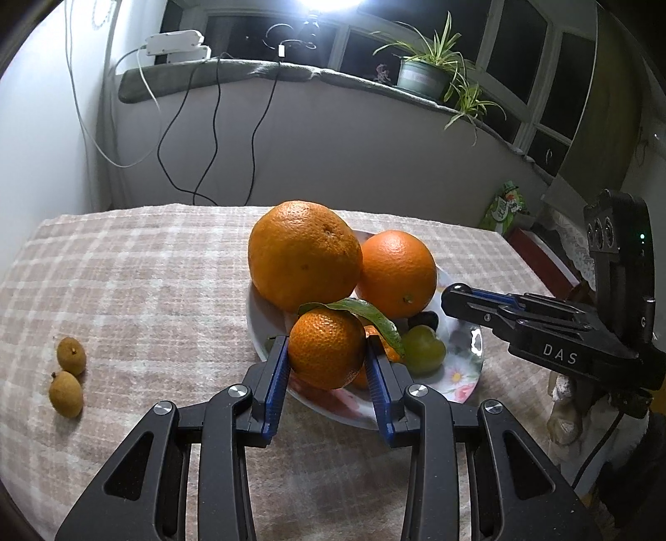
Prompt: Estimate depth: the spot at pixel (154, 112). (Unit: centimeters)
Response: Approx. 34 centimeters.

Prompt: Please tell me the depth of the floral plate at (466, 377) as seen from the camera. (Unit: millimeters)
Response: Approx. 145 millimeters.

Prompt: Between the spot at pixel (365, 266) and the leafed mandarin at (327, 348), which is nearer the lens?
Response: The leafed mandarin at (327, 348).

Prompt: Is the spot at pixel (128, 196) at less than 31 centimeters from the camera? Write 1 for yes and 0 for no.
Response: 0

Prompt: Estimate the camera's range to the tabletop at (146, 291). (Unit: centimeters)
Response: Approx. 17 centimeters.

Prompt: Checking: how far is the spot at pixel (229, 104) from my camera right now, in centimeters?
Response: Approx. 39 centimeters.

